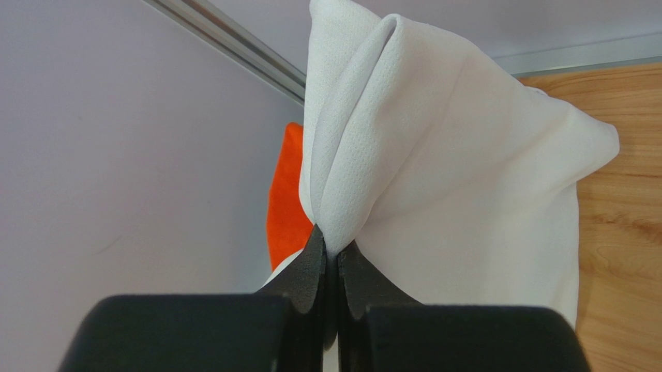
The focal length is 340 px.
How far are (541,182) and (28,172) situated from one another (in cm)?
40.2

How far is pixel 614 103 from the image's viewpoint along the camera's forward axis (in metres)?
0.273

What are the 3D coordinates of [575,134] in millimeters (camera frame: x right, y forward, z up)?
(155, 215, 36)

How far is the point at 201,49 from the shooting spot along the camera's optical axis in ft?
1.297

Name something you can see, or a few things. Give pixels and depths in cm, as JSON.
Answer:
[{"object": "white t-shirt", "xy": [458, 178], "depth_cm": 17.3}]

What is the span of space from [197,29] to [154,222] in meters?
0.226

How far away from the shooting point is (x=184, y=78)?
0.383 metres

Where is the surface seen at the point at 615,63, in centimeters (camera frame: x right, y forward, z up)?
(23.7, 28.1, 10.7)

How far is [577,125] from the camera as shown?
0.215 meters

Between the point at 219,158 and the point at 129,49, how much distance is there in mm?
151

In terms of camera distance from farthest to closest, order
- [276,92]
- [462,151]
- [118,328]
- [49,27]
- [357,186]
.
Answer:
[276,92], [49,27], [462,151], [357,186], [118,328]

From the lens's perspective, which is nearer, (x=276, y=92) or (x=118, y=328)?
(x=118, y=328)

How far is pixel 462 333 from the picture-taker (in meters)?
0.031

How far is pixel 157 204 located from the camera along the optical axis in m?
0.375

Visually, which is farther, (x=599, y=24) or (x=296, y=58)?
(x=296, y=58)

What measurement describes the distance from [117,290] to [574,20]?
50.1 cm

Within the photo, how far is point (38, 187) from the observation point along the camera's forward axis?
29.1 cm

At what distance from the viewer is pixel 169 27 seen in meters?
0.364
